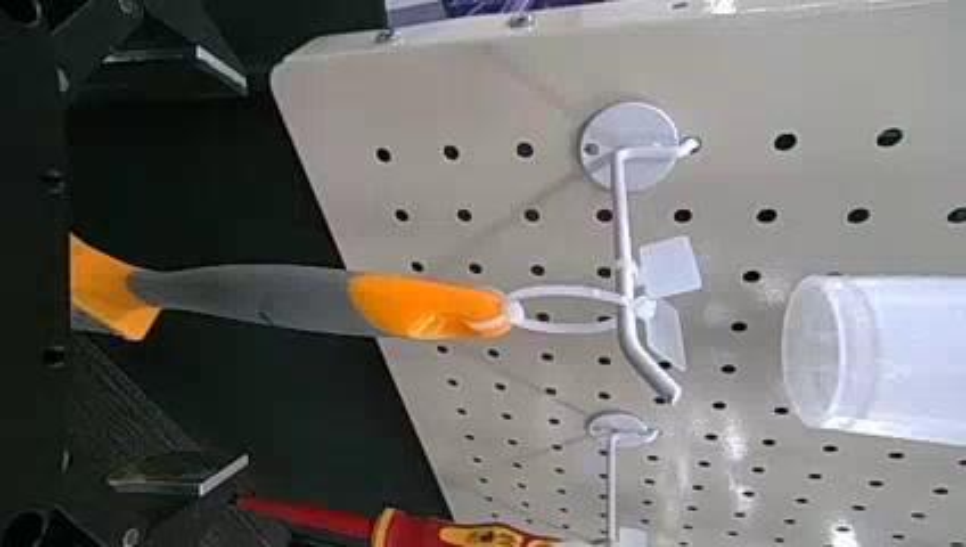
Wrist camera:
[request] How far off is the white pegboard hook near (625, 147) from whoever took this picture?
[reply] 17 cm
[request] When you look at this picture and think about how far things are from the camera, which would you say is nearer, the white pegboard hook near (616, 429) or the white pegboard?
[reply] The white pegboard
